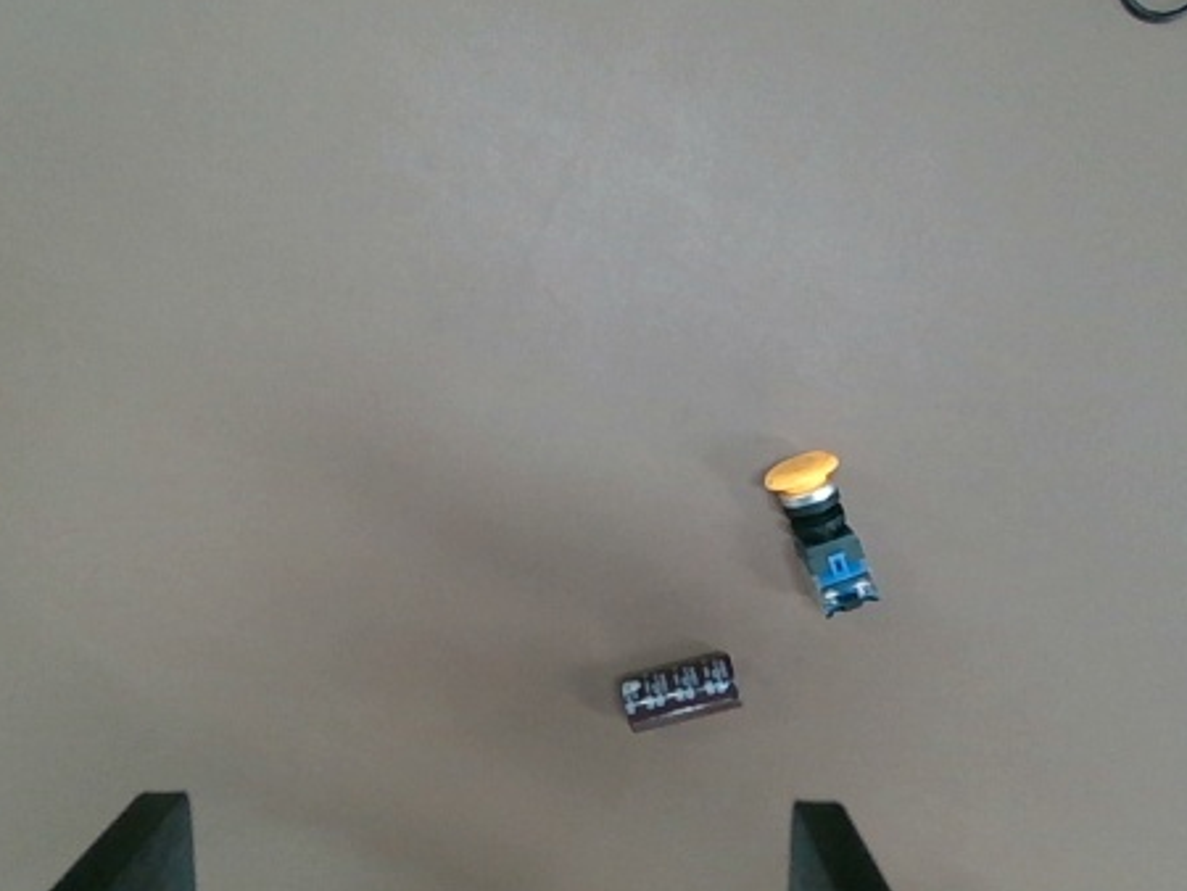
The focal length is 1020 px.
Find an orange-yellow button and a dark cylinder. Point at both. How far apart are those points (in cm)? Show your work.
Orange-yellow button: pixel (824, 528), depth ≈ 52.0 cm
Dark cylinder: pixel (681, 691), depth ≈ 54.2 cm
Offset in the image plane ≈ 11.3 cm
Depth offset = 54.2 − 52.0 = 2.2 cm
Straight-line distance = √(offset in the image plane² + depth offset²) = √(11.3² + 2.2²) = 11.5 cm
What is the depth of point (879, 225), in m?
0.530
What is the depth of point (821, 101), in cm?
52.4
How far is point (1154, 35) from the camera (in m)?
0.512
